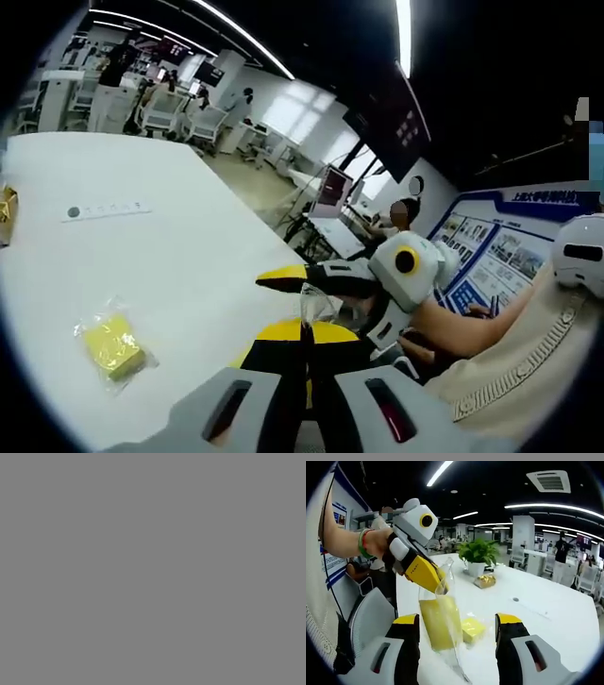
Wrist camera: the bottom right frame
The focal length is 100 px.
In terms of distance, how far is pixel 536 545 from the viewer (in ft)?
13.461

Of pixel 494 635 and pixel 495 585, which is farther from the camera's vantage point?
pixel 495 585

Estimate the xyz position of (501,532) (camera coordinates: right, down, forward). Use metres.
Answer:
(2.525, -2.196, 5.020)

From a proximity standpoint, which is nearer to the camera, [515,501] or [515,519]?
[515,501]

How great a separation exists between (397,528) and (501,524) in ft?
19.632

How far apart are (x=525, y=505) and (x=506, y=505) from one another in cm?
90.0

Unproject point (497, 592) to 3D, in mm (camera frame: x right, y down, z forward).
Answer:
(276, 128, 629)

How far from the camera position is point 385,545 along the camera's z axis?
16.5cm

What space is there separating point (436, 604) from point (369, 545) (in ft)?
0.639

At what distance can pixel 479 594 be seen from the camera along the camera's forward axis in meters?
0.622

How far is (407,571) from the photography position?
0.380 feet

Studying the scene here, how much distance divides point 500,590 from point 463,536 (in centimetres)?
526.6

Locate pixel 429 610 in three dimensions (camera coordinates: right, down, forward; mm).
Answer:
(-30, 43, 112)

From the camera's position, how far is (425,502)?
3.646 m

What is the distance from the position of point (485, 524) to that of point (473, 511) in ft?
3.111

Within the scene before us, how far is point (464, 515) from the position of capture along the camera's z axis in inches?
197.98

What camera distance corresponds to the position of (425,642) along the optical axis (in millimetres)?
308

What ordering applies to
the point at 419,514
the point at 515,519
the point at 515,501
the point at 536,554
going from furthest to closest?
the point at 515,519 > the point at 515,501 > the point at 536,554 > the point at 419,514

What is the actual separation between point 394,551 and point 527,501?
4572 mm

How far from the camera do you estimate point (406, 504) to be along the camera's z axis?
15.8cm

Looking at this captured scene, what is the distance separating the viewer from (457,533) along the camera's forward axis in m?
5.481

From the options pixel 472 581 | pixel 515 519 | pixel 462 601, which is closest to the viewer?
pixel 462 601

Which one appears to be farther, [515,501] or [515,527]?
[515,527]
